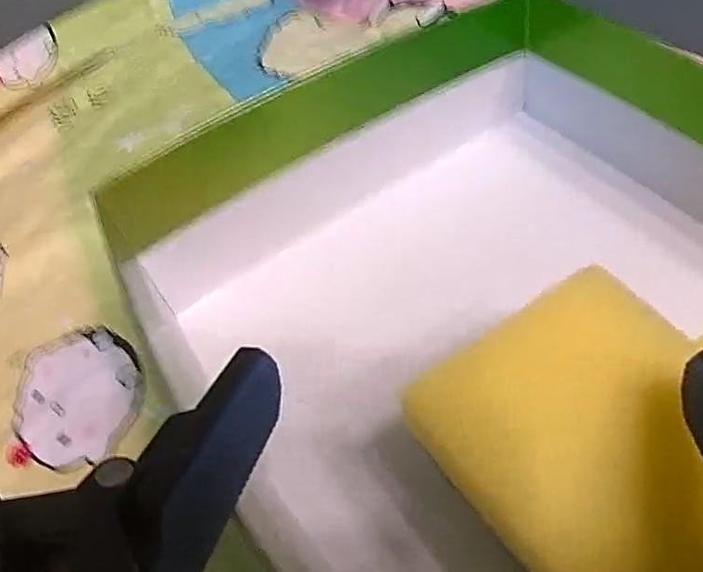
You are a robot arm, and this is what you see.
Q1. For this image, determine the depth of point column 577, row 244. Use mm. Answer in a sentence.
A1. I'd estimate 212 mm.

Q2. Can you tell how far the yellow sponge seen at column 596, row 461 is from the camera? Use mm. Tell me briefly.
A2. 109 mm, roughly.

Q3. What's the straight distance from the yellow sponge seen at column 596, row 461 over to point column 646, row 528? Use mm. Tell me briefly.
A3. roughly 19 mm

Q4. Looking at this photo, what's the depth of point column 286, row 227? Use mm. Answer in a sentence.
A4. That's 230 mm.

